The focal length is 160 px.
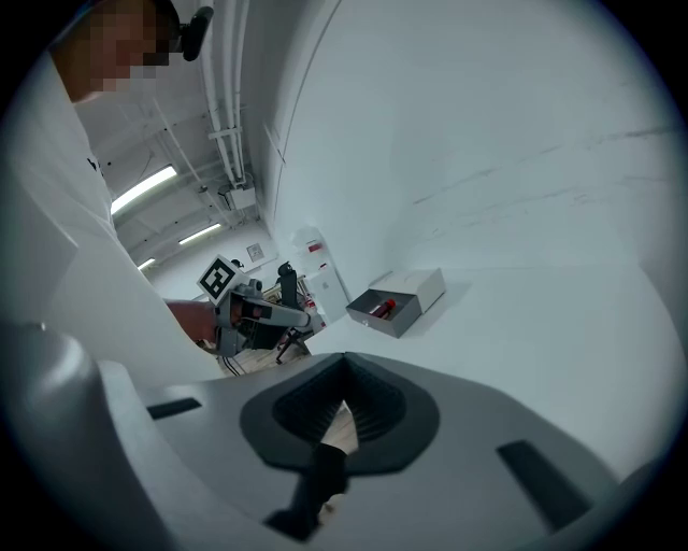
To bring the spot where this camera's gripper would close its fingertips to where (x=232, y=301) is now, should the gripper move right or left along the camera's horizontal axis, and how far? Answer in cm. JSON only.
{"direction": "left", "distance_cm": 16.3}

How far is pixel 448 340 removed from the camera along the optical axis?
0.29 meters

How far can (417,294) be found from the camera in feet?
1.34

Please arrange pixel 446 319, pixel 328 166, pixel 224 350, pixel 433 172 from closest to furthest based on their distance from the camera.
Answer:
pixel 224 350 < pixel 446 319 < pixel 433 172 < pixel 328 166

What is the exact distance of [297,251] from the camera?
146.1cm

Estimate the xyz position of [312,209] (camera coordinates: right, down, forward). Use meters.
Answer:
(-0.284, -0.590, 1.397)

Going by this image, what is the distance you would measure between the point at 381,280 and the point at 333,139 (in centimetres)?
81.5

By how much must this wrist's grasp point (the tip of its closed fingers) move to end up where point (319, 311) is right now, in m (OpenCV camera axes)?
(-0.233, 0.317, 1.495)

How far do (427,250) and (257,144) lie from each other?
9.760 ft

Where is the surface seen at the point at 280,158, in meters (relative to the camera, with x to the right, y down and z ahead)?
(-0.686, -1.251, 1.473)

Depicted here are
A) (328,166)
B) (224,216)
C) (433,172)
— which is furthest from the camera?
(224,216)

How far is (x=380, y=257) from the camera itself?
92.5 cm

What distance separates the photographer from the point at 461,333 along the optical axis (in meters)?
0.29

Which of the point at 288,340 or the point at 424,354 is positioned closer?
the point at 424,354

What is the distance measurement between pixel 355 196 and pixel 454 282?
67.1 centimetres

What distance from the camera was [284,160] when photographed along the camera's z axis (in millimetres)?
1420

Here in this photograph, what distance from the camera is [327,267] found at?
1532 millimetres

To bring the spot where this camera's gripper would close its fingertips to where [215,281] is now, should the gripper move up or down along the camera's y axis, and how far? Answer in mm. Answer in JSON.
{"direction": "up", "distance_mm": 43}

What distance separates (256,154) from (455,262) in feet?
10.60

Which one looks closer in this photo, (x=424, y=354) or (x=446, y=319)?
(x=424, y=354)

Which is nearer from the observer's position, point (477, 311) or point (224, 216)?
point (477, 311)

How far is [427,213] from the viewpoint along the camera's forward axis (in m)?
0.56

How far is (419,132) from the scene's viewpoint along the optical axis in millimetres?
409

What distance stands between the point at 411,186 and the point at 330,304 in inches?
47.32

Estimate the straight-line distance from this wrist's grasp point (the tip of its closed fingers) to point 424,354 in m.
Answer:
0.28

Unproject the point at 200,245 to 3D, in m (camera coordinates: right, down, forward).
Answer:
(-4.137, -0.832, 3.772)

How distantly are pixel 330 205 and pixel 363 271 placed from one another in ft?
1.76
